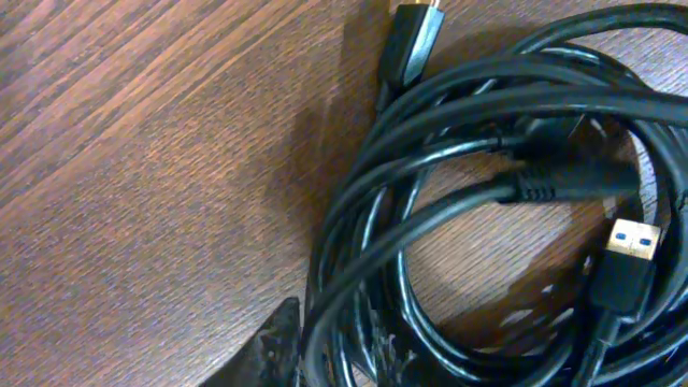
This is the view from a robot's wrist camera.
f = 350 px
> Nudge the gold-tipped plug @ x=414, y=32 a little rightward in the picture: are the blue-tongued USB plug @ x=629, y=245 and the gold-tipped plug @ x=414, y=32 then closer together or further apart?
Closer together.
> If the items were listed from top to bottom as they appear in the image, would the blue-tongued USB plug @ x=629, y=245 come after the gold-tipped plug @ x=414, y=32?
Yes.
> If I poke the blue-tongued USB plug @ x=629, y=245 on its right side, will it slide toward the centre of the photo?
Yes.
